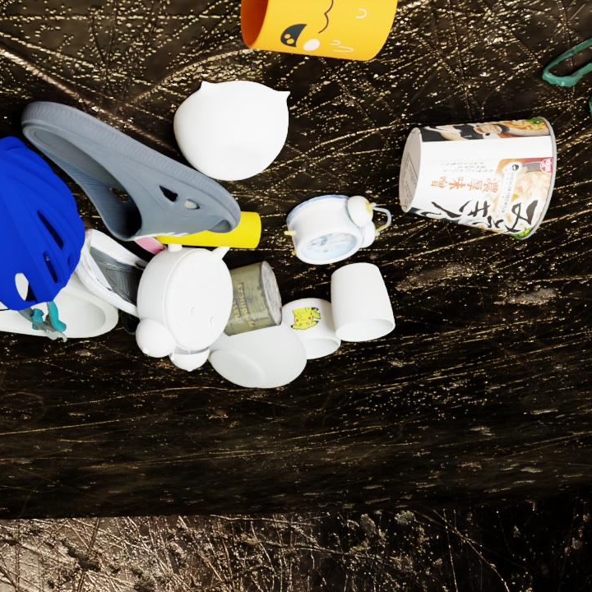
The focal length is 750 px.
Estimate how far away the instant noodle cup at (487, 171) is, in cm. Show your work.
Edges: (399, 176), (555, 176)
Physical span ≈ 16.0 cm
Apparent span = 555 - 399 = 156 px
Depth = focal length * physical span / apparent span = 750 * 16.0 / 156 = 76.9 cm
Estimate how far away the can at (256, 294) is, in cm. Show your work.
Edges: (253, 263), (253, 330)
Physical span ≈ 9.1 cm
Apparent span = 330 - 263 = 67 px
Depth = focal length * physical span / apparent span = 750 * 9.1 / 67 = 101.9 cm
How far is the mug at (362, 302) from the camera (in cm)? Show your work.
Edges: (361, 262), (361, 341)
Physical span ≈ 11.3 cm
Apparent span = 341 - 262 = 79 px
Depth = focal length * physical span / apparent span = 750 * 11.3 / 79 = 107.3 cm
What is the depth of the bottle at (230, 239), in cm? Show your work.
Edges: (154, 236), (260, 236)
Physical span ≈ 12.5 cm
Apparent span = 260 - 154 = 106 px
Depth = focal length * physical span / apparent span = 750 * 12.5 / 106 = 88.4 cm
